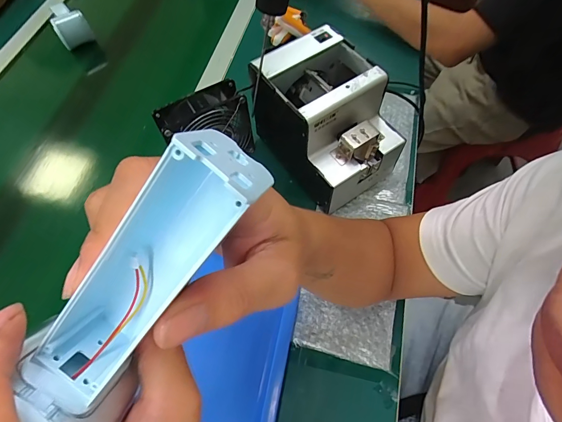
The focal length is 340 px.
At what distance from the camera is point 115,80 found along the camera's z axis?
1.392 metres

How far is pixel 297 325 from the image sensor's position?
419mm

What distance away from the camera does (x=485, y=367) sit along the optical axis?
29.6cm

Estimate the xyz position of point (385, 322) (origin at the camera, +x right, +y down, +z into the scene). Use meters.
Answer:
(0.126, 0.134, 0.415)

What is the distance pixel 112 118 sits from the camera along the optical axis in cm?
154.5

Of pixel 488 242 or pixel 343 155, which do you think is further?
pixel 343 155

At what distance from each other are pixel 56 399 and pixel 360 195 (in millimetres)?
439

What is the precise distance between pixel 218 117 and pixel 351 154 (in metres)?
0.175

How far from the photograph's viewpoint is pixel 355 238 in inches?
11.99

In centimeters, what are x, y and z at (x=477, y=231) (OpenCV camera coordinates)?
(16.9, 1.8, 29.7)

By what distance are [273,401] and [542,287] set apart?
0.933 feet

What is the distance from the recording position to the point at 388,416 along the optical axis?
37.1cm

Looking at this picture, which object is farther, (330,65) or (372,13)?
(372,13)

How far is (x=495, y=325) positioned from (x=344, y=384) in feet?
0.595

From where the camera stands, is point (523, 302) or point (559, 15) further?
point (559, 15)

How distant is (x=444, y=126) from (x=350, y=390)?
670mm

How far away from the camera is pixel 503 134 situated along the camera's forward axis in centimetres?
85.7

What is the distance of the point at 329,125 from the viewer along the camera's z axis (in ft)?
1.349

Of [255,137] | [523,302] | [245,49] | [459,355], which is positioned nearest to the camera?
[523,302]

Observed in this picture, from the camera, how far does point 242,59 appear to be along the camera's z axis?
25.70 inches

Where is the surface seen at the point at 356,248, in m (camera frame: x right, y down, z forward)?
(0.064, 0.032, 0.293)

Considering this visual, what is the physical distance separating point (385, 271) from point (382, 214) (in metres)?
0.162

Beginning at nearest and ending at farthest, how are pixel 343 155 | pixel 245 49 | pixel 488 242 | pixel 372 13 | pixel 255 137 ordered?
1. pixel 488 242
2. pixel 343 155
3. pixel 255 137
4. pixel 245 49
5. pixel 372 13
